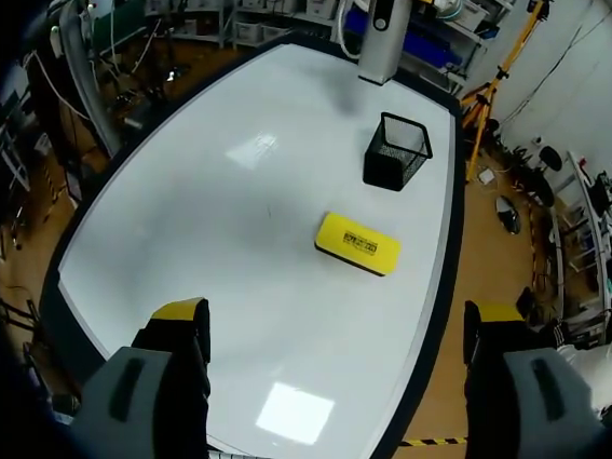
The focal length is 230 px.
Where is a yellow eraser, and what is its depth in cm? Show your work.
Position in the image: (342, 238)
Edge pixels: (321, 228), (397, 262)
Apparent size = sqrt((397 - 321)^2 + (262 - 228)^2) = 83 px
True size: about 11.0 cm
Depth = focal length * true size / apparent size = 230 * 11.0 / 83 = 30.5 cm
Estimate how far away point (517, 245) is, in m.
1.47
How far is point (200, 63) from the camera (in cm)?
173.7
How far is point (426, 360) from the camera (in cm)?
25.1
